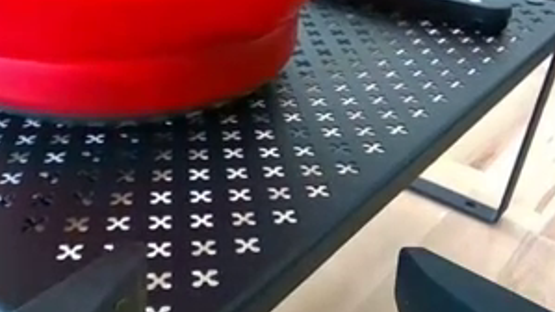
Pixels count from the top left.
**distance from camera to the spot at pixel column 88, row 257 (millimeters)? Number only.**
153

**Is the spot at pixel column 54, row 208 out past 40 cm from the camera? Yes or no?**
No.

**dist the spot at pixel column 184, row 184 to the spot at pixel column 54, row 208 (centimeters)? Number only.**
3.9

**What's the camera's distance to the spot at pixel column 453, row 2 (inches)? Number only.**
11.9

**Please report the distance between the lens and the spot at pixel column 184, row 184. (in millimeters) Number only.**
183

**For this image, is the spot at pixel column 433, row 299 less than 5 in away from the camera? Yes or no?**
Yes.

